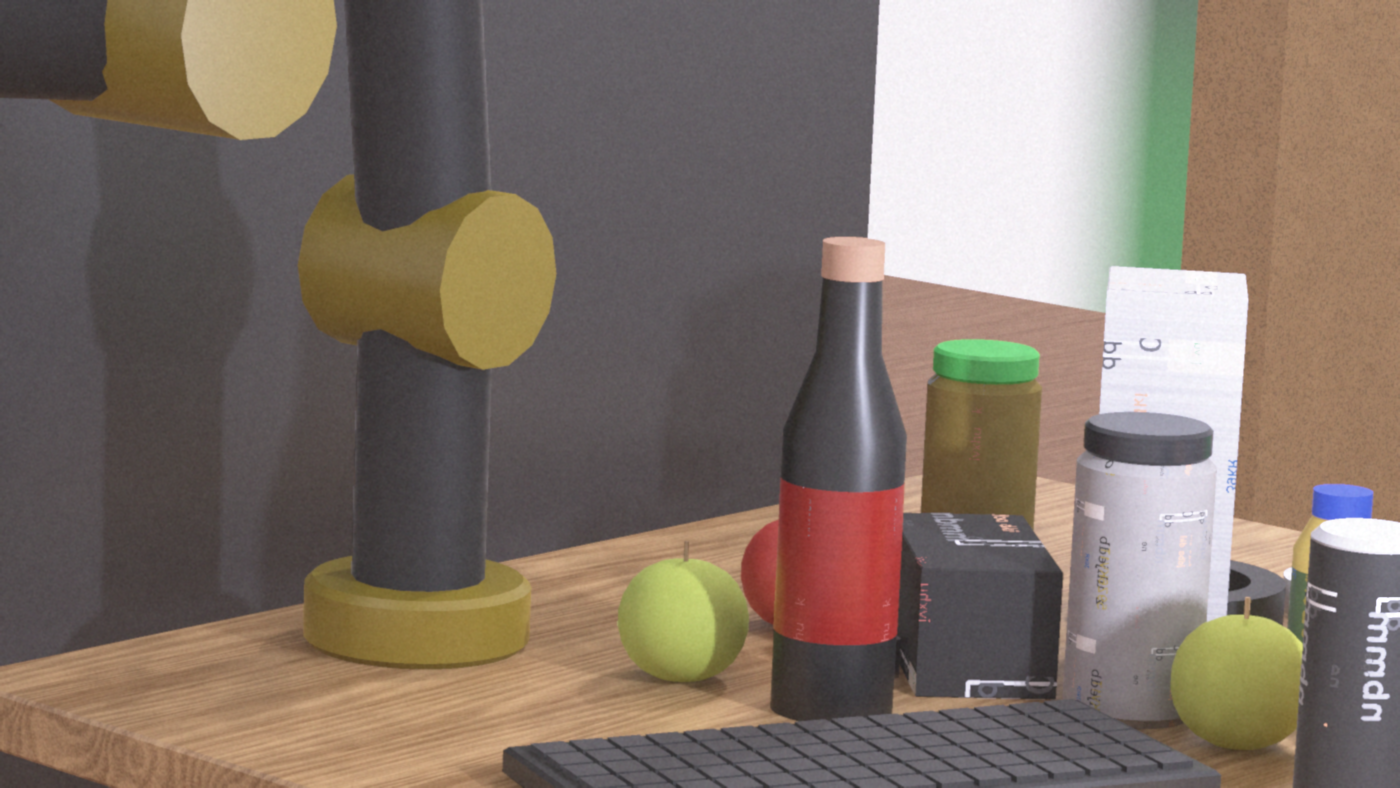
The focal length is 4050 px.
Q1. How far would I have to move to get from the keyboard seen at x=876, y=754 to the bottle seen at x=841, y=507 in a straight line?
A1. 0.14m.

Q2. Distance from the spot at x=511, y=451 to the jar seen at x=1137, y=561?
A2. 0.56m.

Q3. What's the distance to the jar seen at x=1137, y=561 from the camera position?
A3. 1.95m.

